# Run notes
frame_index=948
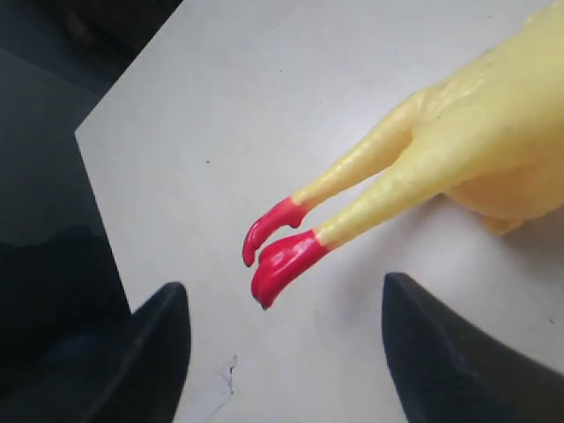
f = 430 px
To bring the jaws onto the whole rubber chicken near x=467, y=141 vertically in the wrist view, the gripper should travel 0.036m up.
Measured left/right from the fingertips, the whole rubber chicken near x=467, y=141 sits 0.067m to the right.
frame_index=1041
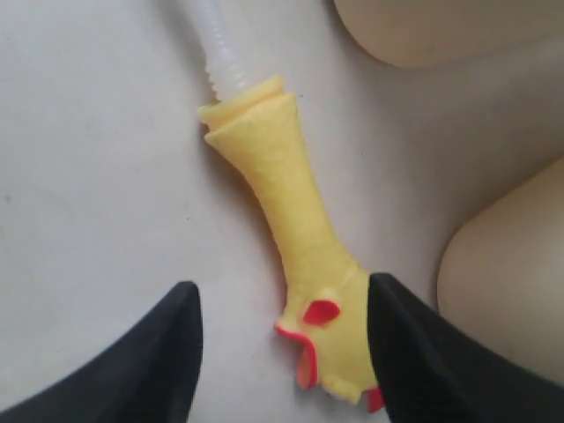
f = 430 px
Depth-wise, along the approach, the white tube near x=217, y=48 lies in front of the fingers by 0.074m.
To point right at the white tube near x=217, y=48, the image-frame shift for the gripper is up.
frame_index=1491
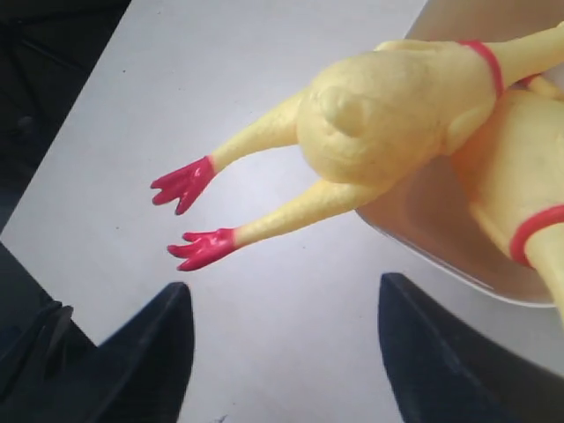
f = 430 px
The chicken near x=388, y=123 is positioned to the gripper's right.
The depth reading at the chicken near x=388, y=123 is 0.229m.
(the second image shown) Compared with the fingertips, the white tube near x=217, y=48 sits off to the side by 0.025m to the left.
